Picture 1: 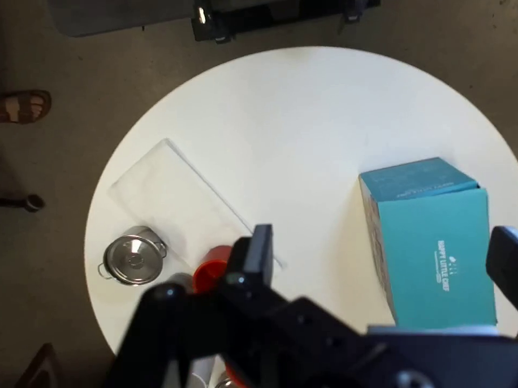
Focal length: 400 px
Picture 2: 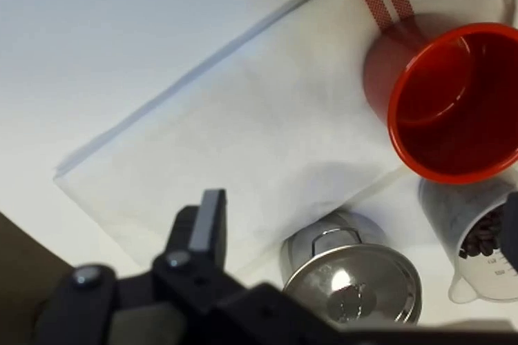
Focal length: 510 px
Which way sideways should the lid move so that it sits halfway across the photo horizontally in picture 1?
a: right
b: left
a

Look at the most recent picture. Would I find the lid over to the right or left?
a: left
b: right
b

